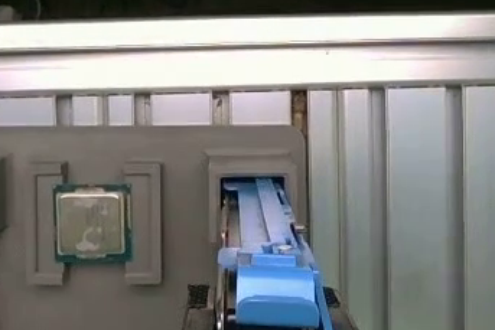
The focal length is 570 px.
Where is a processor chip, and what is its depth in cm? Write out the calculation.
Pixel: (90, 222)
Edge pixels: (91, 187), (93, 262)
Span in the image = √((93 - 91)² + (262 - 187)²) = 75 px
Physical span ≈ 3.6 cm
Depth = focal length · physical span / span in the image = 570 · 3.6 / 75 = 27.4 cm
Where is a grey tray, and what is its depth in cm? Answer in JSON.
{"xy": [176, 147], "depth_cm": 28.4}
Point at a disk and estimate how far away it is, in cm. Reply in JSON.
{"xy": [279, 293], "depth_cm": 12.8}
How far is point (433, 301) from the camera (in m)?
0.296
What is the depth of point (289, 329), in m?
0.127
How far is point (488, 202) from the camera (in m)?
0.295
